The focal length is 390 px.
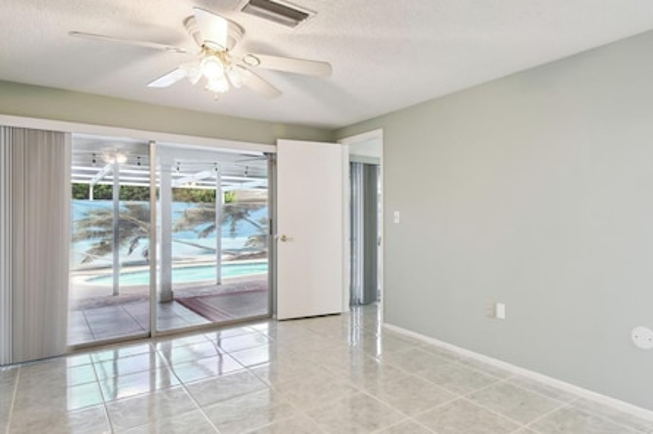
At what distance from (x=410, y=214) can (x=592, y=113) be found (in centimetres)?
194

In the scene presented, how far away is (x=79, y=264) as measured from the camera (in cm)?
449

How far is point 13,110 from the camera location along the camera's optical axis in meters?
3.67

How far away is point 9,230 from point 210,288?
3.26m

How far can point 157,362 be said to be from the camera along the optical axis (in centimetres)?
352

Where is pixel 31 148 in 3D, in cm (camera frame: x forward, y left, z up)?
(373, 250, 59)

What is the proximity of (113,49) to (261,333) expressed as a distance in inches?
112

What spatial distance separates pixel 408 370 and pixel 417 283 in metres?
1.03

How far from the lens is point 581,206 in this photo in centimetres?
249

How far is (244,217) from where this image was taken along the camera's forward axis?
5.92 meters

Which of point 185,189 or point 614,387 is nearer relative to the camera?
point 614,387

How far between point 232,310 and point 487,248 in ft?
11.6

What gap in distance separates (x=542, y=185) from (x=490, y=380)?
1527mm

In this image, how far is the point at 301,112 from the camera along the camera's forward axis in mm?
4361

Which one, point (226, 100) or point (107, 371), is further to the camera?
point (226, 100)

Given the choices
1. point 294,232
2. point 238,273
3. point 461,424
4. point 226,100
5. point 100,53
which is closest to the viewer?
point 461,424

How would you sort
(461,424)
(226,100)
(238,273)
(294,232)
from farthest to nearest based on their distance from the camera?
(238,273) > (294,232) > (226,100) > (461,424)

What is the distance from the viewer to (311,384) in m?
2.88

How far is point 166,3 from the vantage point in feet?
7.09

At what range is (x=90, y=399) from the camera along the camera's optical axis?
286cm

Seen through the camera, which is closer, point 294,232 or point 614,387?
point 614,387

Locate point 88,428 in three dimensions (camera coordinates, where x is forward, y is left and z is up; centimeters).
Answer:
(246, 136, -124)

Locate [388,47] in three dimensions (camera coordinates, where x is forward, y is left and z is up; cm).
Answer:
(260, -43, 114)
